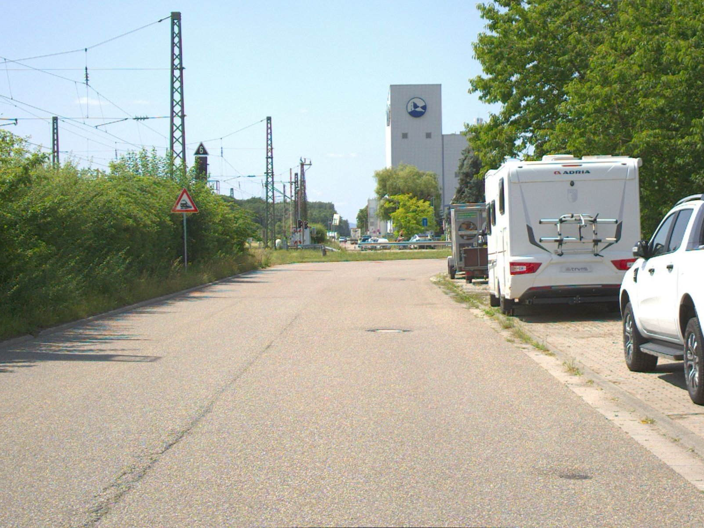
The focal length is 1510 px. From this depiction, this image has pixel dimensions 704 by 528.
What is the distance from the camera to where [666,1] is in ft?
104

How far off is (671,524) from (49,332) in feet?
49.1

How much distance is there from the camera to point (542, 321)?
1010 inches

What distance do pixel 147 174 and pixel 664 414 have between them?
28.6m

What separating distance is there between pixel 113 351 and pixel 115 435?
7767mm

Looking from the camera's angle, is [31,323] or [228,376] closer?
[228,376]

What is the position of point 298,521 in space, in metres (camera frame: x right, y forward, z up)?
(-0.29, 8.03, -1.36)

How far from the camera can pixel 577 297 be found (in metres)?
26.3

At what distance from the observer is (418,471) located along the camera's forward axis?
9710 mm

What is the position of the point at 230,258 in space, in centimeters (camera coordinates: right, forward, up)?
(-403, 5027, 18)

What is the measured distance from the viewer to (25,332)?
20699mm

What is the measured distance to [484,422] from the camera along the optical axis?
40.4 ft

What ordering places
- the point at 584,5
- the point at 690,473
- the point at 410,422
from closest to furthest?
the point at 690,473, the point at 410,422, the point at 584,5

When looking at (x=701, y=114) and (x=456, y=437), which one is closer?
(x=456, y=437)

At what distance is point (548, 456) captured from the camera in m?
10.5

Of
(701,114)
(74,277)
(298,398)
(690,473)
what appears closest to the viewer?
(690,473)

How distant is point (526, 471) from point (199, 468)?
213 cm

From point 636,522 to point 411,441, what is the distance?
331 cm

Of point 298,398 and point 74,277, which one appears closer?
point 298,398

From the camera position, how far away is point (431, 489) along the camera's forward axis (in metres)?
9.13

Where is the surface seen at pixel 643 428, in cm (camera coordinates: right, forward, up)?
(232, 1196, -130)

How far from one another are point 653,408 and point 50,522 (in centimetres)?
659

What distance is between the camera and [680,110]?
32.0 m
